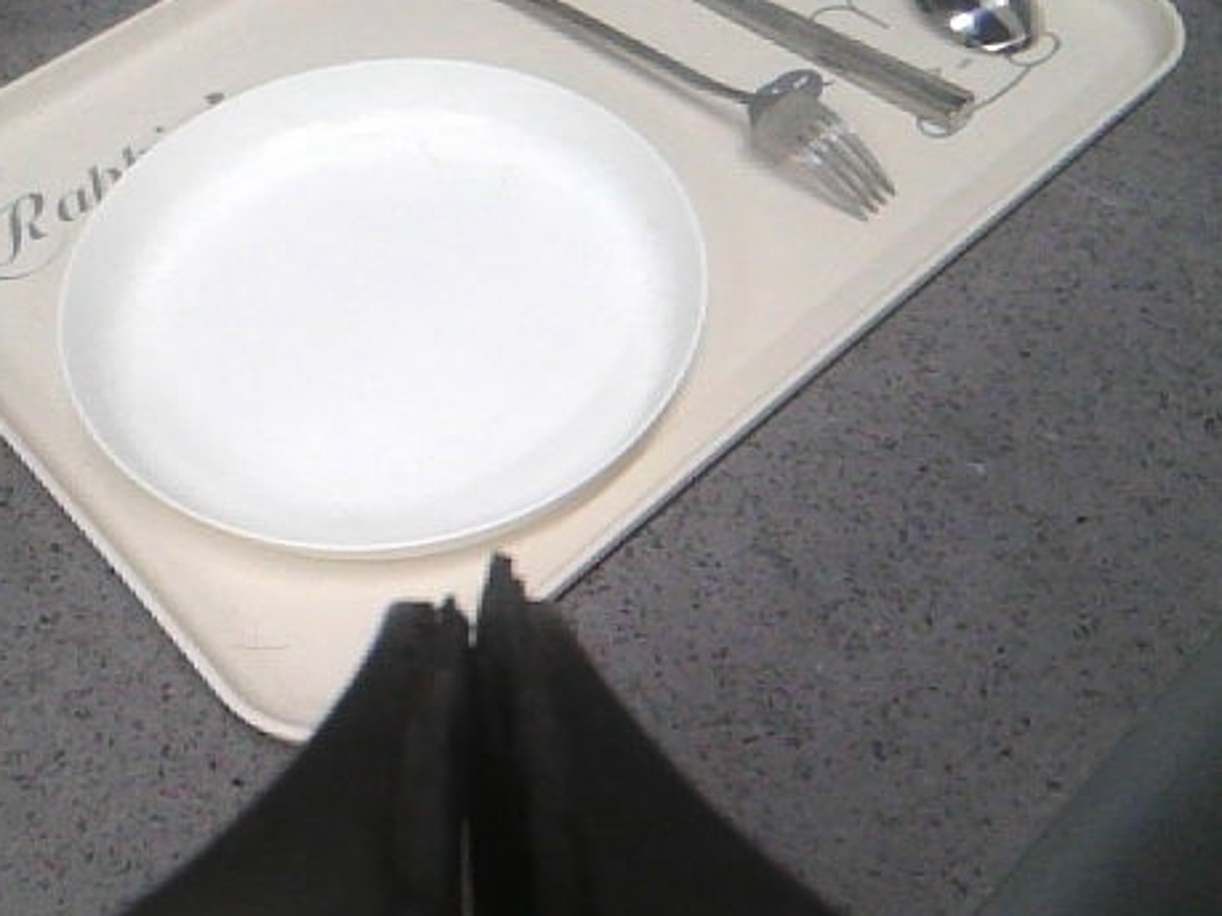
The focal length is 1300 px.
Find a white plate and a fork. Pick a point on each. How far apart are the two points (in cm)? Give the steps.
White plate: at (384, 302), depth: about 38.6 cm
Fork: at (800, 134), depth: about 41.1 cm
Offset in the image plane: about 14.0 cm
Depth offset = 41.1 - 38.6 = 2.5 cm
Distance = sqrt(offset in the image plane^2 + depth offset^2) = sqrt(14.0^2 + 2.5^2) = 14.2 cm
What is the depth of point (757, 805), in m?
0.296
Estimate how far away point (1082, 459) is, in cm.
34.5
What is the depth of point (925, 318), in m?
0.375
